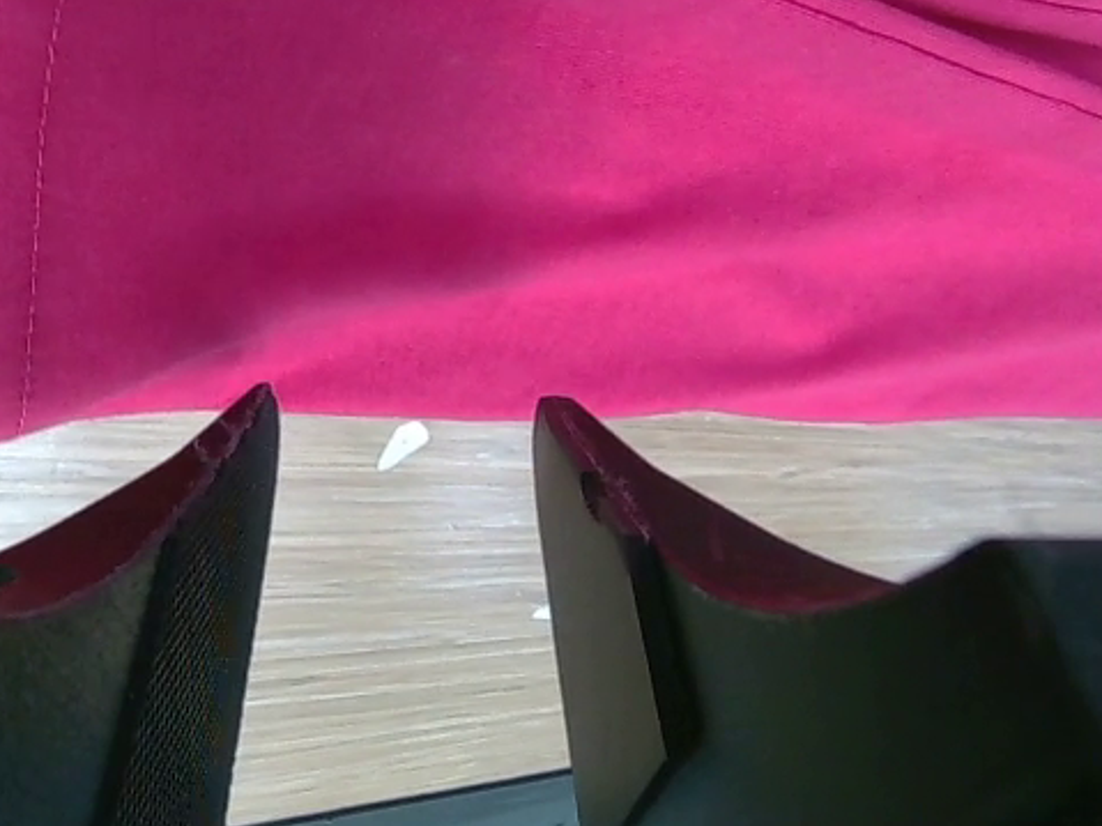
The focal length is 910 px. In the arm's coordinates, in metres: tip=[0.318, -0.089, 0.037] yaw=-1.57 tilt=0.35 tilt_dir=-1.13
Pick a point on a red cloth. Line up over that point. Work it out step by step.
Red cloth: at (376, 74)
Going straight down, the gripper lands at: (380, 328)
Gap right in the image ≈ 0.001 m
Gap up in the image ≈ 0.049 m
Image right, in the arm's axes = (cos(yaw), sin(yaw)) = (cos(-1.57), sin(-1.57)) = (0.001, -1.000)
Image up, in the arm's axes = (-sin(yaw), cos(yaw)) = (1.000, 0.001)
Move = gap right · image right + gap up · image up = 0.001 · (0.001, -1.000) + 0.049 · (1.000, 0.001) = (0.049, -0.001) m
New position = tip + move = (0.318, -0.089) + (0.049, -0.001) = (0.367, -0.090) m
Distance to move = √(0.049² + (-0.001)²) = 0.049 m
Lined up before moving (within 0.02 m)? 0.049 ≥ 0.02, so no
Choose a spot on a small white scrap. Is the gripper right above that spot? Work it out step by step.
Small white scrap: at (412, 436)
Going straight down, the gripper lands at: (380, 328)
Gap right in the image ≈ 0.008 m
Gap up in the image ≈ -0.044 m
Image right, in the arm's axes = (cos(yaw), sin(yaw)) = (cos(-1.57), sin(-1.57)) = (0.001, -1.000)
Image up, in the arm's axes = (-sin(yaw), cos(yaw)) = (1.000, 0.001)
Move = gap right · image right + gap up · image up = 0.008 · (0.001, -1.000) + (-0.044) · (1.000, 0.001) = (-0.044, -0.008) m
New position = tip + move = (0.318, -0.089) + (-0.044, -0.008) = (0.274, -0.097) m
Distance to move = √((-0.044)² + (-0.008)²) = 0.045 m
Lined up (within 0.02 m)? 0.045 ≥ 0.02, so no
